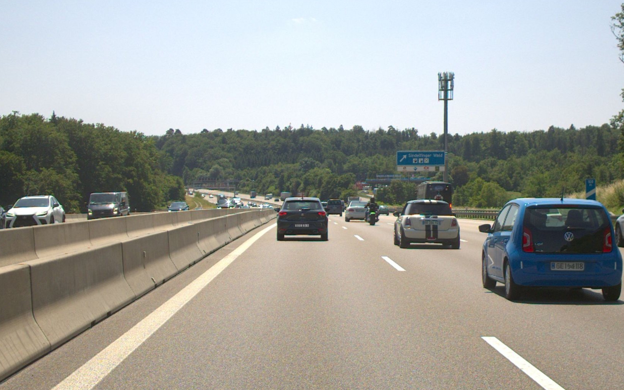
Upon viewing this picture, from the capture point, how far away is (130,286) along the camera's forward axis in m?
17.1

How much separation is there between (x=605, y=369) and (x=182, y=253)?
1397 cm

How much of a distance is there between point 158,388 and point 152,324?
4.88 m

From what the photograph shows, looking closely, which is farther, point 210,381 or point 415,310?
point 415,310

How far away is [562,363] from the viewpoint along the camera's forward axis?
1173cm

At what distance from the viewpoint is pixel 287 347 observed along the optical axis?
12.7 m

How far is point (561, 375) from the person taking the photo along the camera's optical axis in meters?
11.0

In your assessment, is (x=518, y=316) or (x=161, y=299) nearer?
(x=518, y=316)

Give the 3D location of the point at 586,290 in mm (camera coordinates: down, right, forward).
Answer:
(1226, 3562, 16924)

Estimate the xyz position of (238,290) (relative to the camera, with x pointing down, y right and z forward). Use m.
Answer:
(1.45, -1.13, 20.05)

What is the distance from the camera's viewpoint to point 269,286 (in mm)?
21065

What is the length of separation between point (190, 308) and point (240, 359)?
515cm

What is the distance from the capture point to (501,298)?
18.9 meters

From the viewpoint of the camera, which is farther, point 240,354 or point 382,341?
point 382,341

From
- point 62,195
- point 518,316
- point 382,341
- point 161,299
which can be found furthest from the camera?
point 62,195

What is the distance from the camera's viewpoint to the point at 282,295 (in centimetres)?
1928

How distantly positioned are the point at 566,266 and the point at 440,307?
1738mm

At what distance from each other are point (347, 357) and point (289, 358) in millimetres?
536

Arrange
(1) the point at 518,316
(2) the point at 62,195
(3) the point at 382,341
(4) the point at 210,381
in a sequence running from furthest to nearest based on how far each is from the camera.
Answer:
(2) the point at 62,195 → (1) the point at 518,316 → (3) the point at 382,341 → (4) the point at 210,381

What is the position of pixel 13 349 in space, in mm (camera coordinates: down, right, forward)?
(1250, -2422, 10647)

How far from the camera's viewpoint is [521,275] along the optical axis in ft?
60.1

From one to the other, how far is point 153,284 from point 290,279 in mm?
4061

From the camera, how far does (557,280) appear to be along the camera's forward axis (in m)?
17.0
